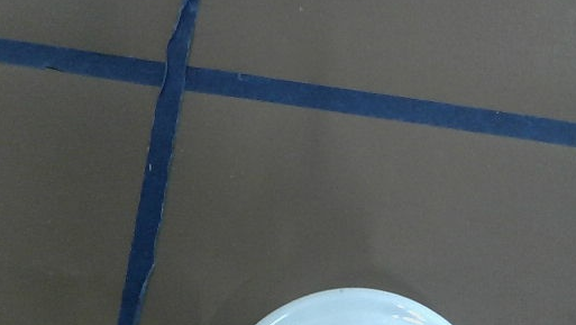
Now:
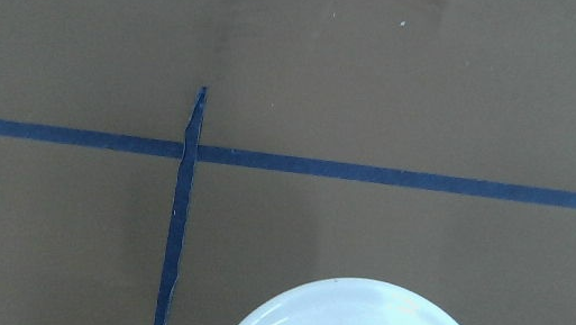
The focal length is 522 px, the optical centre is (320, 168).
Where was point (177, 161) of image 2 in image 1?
[156, 90]
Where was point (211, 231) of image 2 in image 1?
[205, 196]
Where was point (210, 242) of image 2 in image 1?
[203, 213]
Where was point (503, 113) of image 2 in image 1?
out of view
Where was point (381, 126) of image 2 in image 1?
[463, 45]
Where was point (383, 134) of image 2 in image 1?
[466, 56]
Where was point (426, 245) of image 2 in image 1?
[529, 225]
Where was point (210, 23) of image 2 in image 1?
out of view
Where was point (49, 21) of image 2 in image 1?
out of view
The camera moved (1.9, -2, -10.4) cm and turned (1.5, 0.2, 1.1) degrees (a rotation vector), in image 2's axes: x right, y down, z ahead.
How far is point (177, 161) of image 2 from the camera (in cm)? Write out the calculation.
Match in image 1: (156, 90)
Lens distortion: small
With the camera's turn undone = (156, 90) rotated by (-1.5, -0.2, -1.1) degrees = (153, 107)
Shift in y = 107 - 161 = -54 px
Pixels from centre = 107 - 168 = -61 px
Depth = (focal length * move down - pixels from centre * move ahead) / shift = (522 * (-2) - (-61) * (-10.4)) / (-54) = (-1044 - 634.4) / (-54) = -1678.4 / (-54) = 31.1 cm
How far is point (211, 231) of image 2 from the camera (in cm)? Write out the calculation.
Match in image 1: (205, 196)
Lens distortion: small
With the camera's turn undone = (205, 196) rotated by (-1.5, -0.2, -1.1) degrees = (204, 212)
Shift in y = 212 - 231 = -19 px
Pixels from centre = 212 - 168 = 44 px
Depth = (focal length * move down - pixels from centre * move ahead) / shift = (522 * (-2) - 44 * (-10.4)) / (-19) = (-1044 - (-457.6)) / (-19) = -586.4 / (-19) = 30.9 cm
